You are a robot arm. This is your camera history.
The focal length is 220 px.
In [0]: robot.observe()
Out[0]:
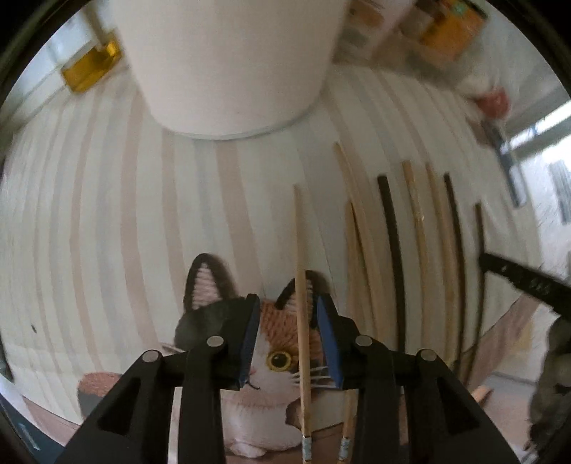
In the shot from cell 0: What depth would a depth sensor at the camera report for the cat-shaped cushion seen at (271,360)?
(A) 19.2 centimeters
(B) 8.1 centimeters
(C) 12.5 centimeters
(C)
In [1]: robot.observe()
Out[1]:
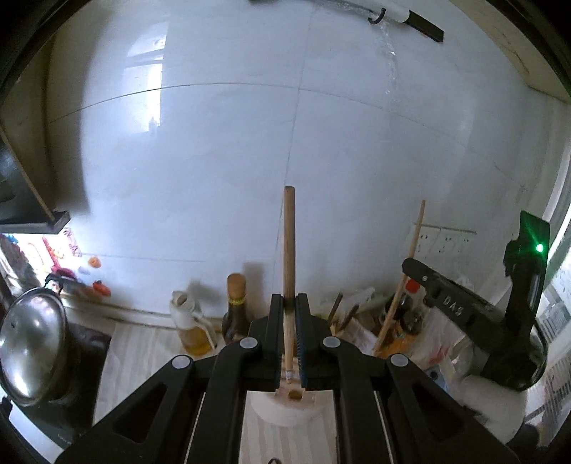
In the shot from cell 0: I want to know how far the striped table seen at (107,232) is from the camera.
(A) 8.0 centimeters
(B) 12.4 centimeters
(B)
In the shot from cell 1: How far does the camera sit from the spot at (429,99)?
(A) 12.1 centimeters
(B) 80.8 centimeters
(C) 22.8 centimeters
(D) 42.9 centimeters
(C)
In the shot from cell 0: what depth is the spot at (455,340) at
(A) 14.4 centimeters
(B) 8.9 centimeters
(A)
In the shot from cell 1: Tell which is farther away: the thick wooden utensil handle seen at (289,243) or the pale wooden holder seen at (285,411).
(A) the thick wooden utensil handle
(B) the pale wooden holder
(B)
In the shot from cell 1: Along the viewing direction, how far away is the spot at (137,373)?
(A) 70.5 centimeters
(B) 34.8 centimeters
(B)
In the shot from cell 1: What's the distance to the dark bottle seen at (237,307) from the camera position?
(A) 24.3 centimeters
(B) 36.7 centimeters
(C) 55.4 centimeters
(B)
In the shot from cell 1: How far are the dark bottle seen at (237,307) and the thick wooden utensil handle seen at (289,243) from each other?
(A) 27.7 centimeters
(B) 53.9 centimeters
(A)
